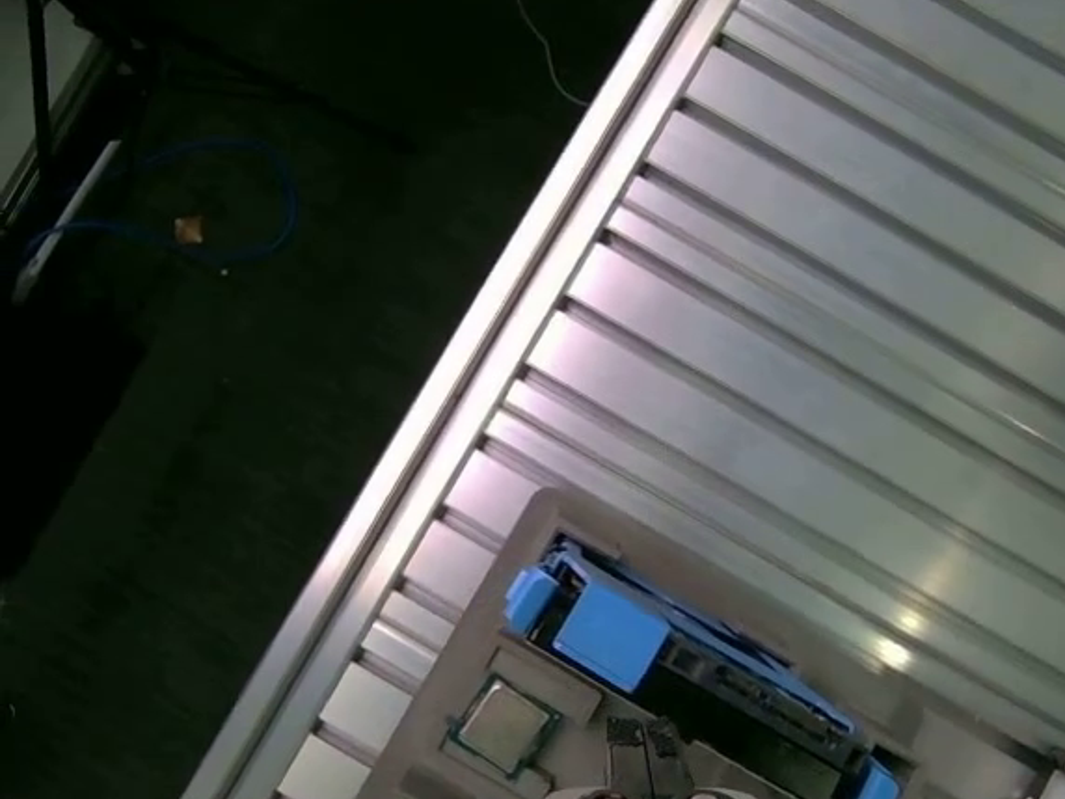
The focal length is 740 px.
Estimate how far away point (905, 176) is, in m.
0.371
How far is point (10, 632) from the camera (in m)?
1.131
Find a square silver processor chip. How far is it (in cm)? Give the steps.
Location: (503, 729)
Endpoints: (474, 707), (535, 746)
Apparent span = √((535 - 474)² + (746 - 707)²) = 72 px
Actual span ≈ 3.3 cm
Distance from the camera = focal length · actual span / apparent span = 740 · 3.3 / 72 = 33.9 cm
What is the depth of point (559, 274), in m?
0.365
